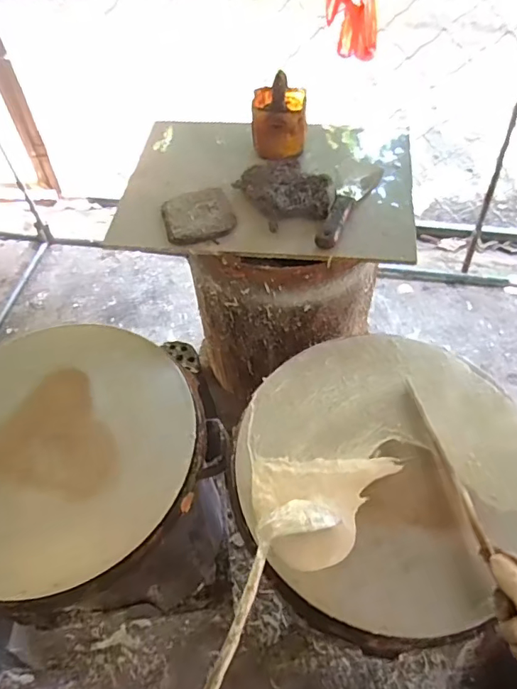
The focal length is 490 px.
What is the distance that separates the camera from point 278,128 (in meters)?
0.819

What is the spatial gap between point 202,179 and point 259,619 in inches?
41.79

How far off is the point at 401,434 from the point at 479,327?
1.287 meters

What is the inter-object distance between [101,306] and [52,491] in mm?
1338

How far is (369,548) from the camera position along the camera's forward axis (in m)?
0.572

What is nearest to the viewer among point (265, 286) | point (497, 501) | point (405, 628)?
point (405, 628)

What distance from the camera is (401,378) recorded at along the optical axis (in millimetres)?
680

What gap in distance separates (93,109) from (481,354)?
1956 millimetres

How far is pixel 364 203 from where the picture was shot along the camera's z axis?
2.556 feet

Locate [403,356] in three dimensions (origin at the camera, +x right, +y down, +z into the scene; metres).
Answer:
(0.213, 0.018, 0.720)

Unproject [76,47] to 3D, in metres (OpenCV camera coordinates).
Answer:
(-0.767, -1.248, 2.063)

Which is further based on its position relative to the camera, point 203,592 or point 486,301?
point 486,301

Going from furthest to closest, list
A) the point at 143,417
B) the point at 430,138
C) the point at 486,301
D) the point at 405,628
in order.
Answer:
the point at 430,138
the point at 486,301
the point at 143,417
the point at 405,628

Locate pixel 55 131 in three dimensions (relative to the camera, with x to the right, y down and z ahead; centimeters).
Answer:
(-93.5, -98.4, 226.0)

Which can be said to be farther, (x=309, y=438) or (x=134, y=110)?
(x=134, y=110)

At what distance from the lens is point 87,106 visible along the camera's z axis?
2.224m

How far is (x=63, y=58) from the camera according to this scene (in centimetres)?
209.0

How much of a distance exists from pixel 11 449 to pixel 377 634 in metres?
0.505

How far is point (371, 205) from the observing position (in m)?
0.780

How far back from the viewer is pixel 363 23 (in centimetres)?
161.8

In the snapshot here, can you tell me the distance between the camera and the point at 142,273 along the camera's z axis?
1991mm

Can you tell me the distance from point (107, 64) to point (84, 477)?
204.9 centimetres

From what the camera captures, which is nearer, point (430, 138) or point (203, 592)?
point (203, 592)
